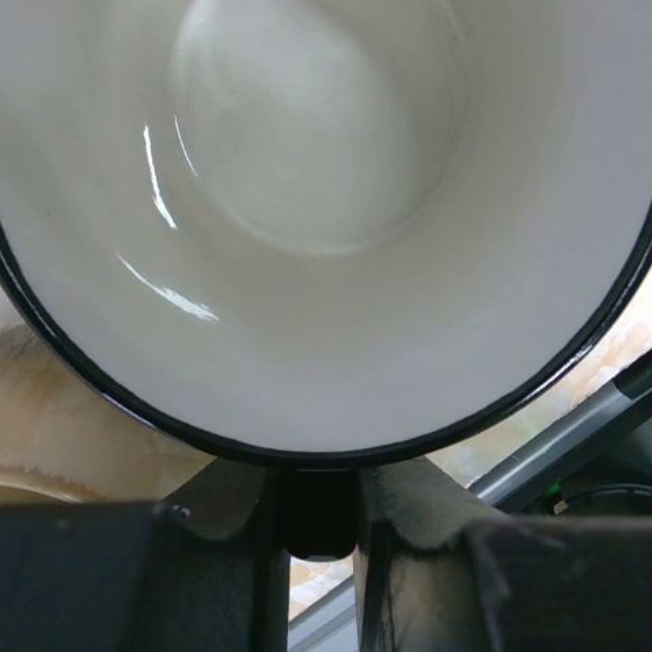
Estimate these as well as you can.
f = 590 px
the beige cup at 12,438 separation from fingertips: 0.077 metres
